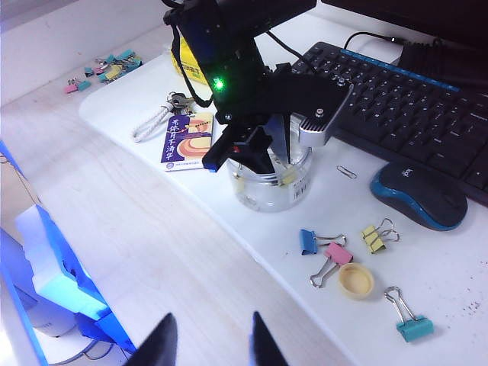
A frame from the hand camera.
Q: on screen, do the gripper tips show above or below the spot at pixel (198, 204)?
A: below
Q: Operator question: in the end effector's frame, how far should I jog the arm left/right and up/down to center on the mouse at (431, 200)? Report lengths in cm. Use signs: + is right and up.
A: 18.9, -11.8
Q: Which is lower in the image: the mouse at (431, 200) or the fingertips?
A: the fingertips
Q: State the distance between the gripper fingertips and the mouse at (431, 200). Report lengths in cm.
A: 32.3
